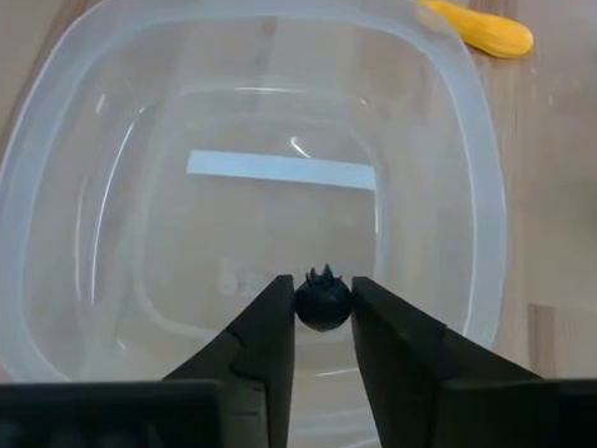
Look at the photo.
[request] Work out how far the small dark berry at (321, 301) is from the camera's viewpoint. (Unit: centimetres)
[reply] Roughly 10.4 centimetres
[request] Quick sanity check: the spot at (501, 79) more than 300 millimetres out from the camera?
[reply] No
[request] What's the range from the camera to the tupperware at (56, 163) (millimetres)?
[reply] Roughly 196 millimetres
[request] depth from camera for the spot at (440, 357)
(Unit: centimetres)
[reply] Roughly 6.6 centimetres
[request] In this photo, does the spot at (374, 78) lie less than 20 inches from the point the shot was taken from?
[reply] Yes
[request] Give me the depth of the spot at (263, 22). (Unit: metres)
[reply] Roughly 0.224 metres
